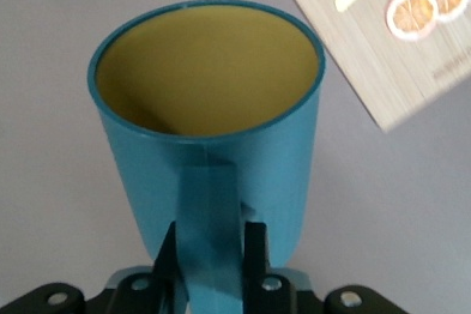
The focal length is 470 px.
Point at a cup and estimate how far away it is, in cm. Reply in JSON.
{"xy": [203, 86], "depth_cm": 20.0}
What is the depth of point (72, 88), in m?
0.52
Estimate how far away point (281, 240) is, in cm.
17.6
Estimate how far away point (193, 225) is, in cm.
12.5
